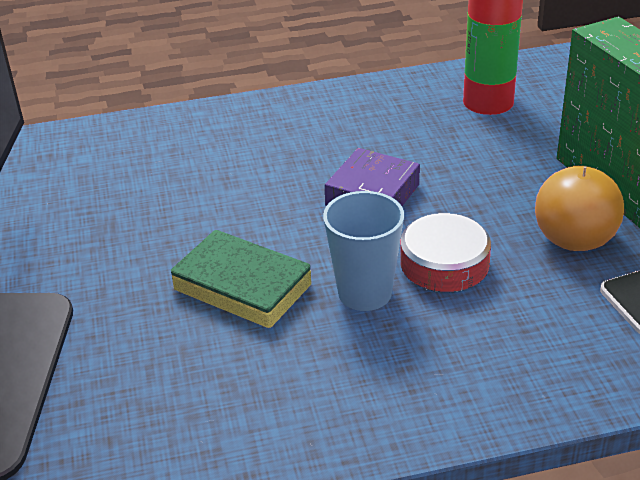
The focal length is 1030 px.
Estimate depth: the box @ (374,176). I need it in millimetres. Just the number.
1066

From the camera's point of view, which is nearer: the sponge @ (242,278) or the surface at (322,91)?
sponge @ (242,278)

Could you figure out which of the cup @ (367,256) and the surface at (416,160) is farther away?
surface at (416,160)

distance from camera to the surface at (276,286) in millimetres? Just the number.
940

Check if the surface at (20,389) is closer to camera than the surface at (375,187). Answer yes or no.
yes

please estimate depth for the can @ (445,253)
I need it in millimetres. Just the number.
952

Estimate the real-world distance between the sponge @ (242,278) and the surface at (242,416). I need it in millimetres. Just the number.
149

